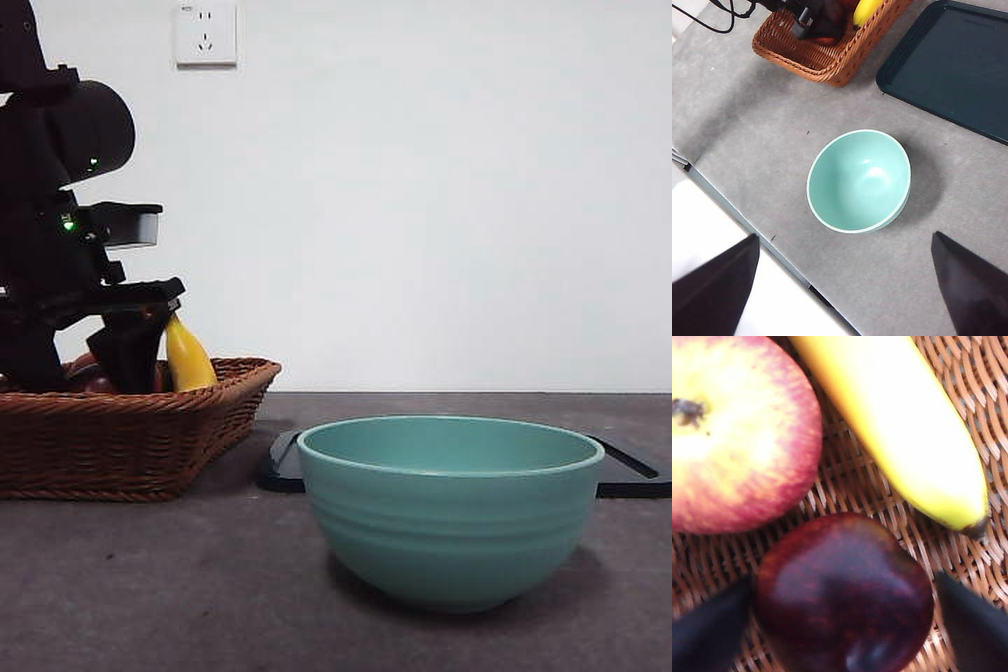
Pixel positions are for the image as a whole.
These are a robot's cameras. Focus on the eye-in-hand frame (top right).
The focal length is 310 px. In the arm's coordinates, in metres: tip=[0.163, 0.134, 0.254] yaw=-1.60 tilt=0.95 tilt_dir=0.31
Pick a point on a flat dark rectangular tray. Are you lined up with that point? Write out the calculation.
Flat dark rectangular tray: at (980, 70)
Going straight down, the gripper lands at: (944, 303)
Gap right in the image ≈ 0.082 m
Gap up in the image ≈ 0.262 m
Image right, in the arm's axes = (cos(yaw), sin(yaw)) = (cos(-1.60), sin(-1.60)) = (-0.029, -1.000)
Image up, in the arm's axes = (-sin(yaw), cos(yaw)) = (1.000, -0.029)
Move = gap right × image right + gap up × image up = 0.082 × (-0.029, -1.000) + 0.262 × (1.000, -0.029) = (0.260, -0.090) m
Target = tip + move = (0.163, 0.134) + (0.260, -0.090) = (0.423, 0.044) m
Length of the move = √(0.260² + (-0.090)²) = 0.275 m
Lined up (within 0.02 m)? 0.275 ≥ 0.02, so no
